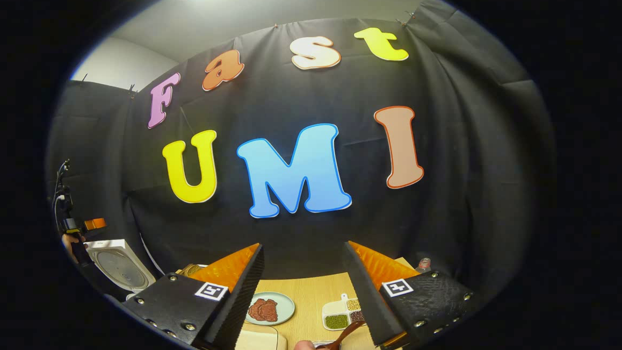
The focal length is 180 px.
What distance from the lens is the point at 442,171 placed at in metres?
0.495

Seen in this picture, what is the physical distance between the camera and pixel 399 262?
1.718 feet

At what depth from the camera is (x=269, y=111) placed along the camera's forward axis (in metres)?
0.526

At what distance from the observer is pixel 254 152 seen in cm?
53.1

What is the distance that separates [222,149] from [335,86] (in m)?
0.468

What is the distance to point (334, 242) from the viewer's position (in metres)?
0.544

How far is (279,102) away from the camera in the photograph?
1.717 feet

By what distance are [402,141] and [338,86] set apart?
0.965ft

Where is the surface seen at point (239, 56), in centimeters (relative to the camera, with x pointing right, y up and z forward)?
(-30.1, 58.3, 52.6)

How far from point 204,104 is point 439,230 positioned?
111.4cm

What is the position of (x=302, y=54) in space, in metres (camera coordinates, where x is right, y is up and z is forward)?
(-0.023, 0.533, 0.515)

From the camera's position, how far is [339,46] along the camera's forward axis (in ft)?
1.645

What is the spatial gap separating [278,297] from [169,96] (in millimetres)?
1095

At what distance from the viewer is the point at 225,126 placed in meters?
0.539

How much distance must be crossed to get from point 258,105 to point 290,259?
0.637 metres

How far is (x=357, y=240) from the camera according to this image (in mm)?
541

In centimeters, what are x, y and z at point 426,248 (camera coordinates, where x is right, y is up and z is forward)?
(48.9, -34.9, 53.8)

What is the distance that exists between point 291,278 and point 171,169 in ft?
2.330
